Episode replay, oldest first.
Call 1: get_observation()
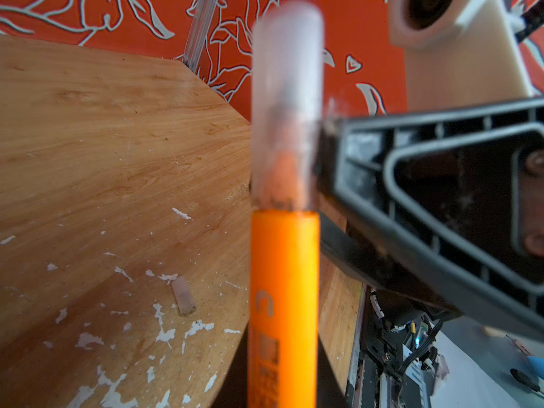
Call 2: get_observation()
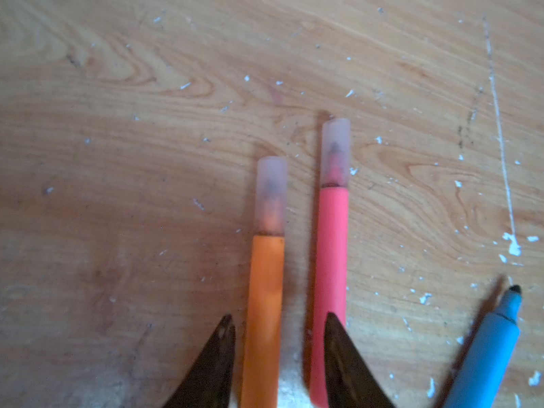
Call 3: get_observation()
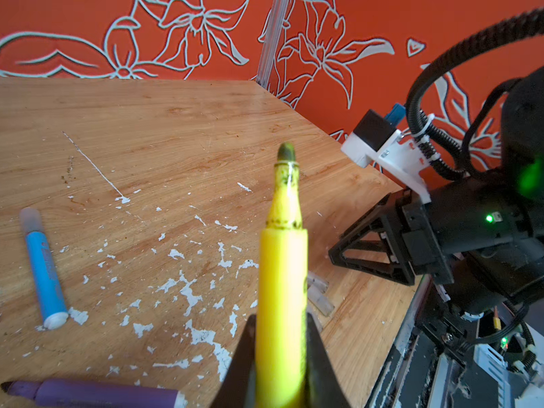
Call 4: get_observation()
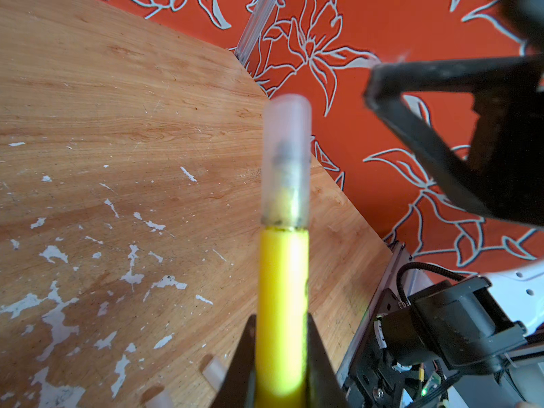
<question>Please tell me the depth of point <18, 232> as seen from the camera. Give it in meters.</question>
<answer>0.182 metres</answer>
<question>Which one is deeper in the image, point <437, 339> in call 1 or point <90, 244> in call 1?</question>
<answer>point <437, 339> in call 1</answer>
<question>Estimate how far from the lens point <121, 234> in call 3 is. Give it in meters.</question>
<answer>0.275 metres</answer>
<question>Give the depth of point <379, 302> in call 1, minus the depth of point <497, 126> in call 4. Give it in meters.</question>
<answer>0.291 metres</answer>
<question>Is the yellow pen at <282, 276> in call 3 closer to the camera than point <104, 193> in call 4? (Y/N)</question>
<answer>Y</answer>
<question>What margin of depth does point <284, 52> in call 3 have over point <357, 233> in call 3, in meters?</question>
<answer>0.550 metres</answer>
